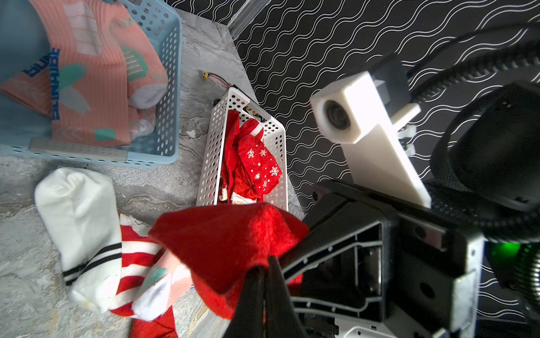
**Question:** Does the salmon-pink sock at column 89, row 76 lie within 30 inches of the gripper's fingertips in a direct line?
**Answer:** Yes

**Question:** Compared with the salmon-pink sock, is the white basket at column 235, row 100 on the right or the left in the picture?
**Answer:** right

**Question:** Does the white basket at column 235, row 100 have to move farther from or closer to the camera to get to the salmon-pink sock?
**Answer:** closer

